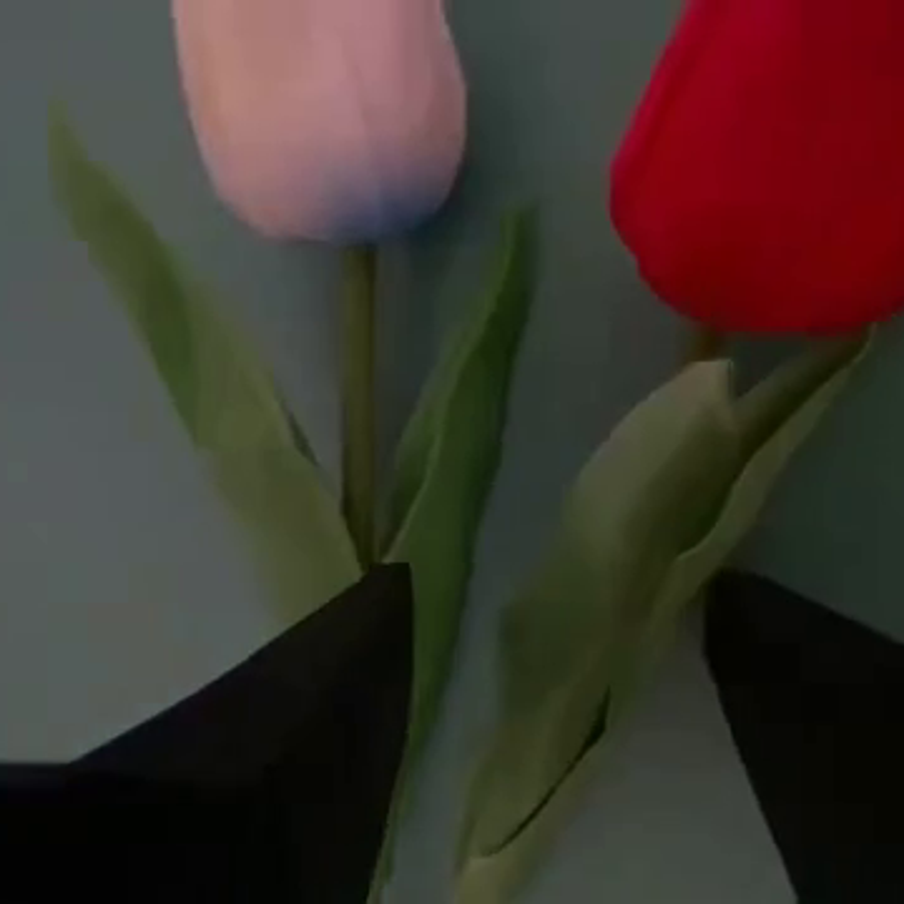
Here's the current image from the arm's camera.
If the red tulip at (842,151) is to end up where the white tulip at (320,101) is now, must it go right or left in the camera view?
left
Reading the objects left to right like words in a sentence, does the white tulip at (320,101) come after or before the red tulip at (842,151)?
before
